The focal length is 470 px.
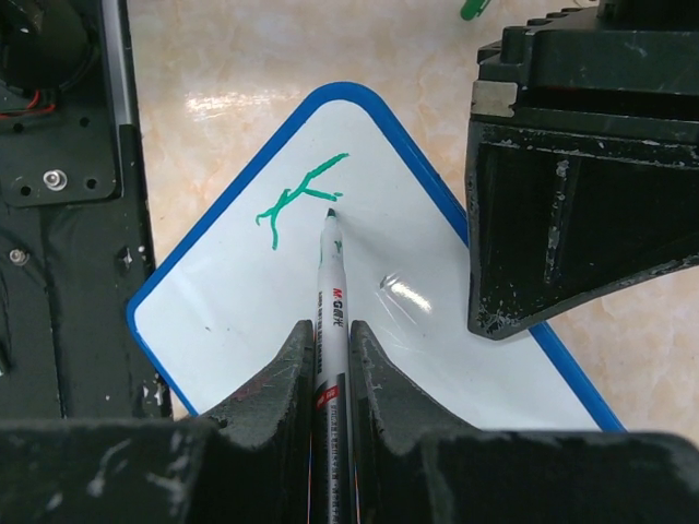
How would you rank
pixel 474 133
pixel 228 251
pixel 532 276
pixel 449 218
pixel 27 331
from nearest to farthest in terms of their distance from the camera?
pixel 474 133
pixel 532 276
pixel 449 218
pixel 228 251
pixel 27 331

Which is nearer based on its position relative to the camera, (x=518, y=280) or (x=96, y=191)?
(x=518, y=280)

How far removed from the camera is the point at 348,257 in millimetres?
194

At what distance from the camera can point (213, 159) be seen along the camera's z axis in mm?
317

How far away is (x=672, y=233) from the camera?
0.113m

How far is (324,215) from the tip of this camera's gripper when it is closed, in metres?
0.060

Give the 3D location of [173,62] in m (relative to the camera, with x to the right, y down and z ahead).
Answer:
(-0.119, -0.134, 0.316)

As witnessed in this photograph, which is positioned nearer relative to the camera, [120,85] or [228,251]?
[228,251]

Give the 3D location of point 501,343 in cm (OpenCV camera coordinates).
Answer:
(5.7, 3.0, 17.5)

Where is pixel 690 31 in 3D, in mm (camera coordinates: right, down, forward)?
(57, -39, 78)

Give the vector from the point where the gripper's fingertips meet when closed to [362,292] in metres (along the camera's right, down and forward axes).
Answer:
(0.009, -0.009, 0.049)

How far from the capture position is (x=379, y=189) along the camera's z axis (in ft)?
0.577

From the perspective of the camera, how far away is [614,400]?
1.106 feet

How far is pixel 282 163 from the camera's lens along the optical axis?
0.637 ft

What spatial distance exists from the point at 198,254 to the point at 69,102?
0.511ft

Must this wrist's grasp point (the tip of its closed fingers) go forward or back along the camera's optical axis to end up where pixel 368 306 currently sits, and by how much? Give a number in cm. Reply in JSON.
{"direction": "forward", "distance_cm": 5.0}

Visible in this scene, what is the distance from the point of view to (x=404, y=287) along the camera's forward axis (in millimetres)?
186

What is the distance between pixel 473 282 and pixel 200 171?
0.222m

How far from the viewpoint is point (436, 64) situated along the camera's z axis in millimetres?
333

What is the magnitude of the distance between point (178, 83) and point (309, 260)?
19.1 centimetres

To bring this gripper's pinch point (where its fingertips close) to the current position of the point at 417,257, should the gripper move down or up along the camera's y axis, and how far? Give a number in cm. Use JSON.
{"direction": "up", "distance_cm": 2.3}

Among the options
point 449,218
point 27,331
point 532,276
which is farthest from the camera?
point 27,331

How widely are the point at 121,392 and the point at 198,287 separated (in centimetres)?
11.6

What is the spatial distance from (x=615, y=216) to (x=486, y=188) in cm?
3.3

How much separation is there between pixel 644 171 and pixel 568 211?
0.067 ft

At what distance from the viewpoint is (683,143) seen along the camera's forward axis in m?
0.093

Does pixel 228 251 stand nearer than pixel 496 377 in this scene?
No
